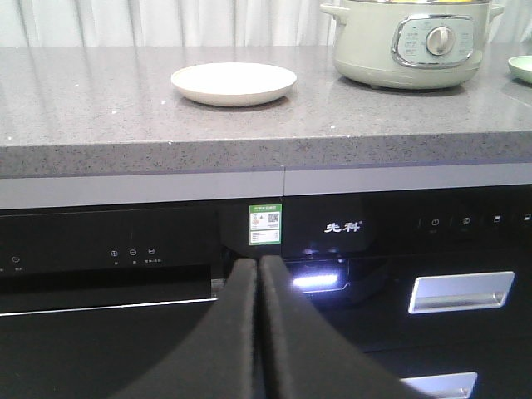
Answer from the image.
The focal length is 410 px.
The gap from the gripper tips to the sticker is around 44 cm.
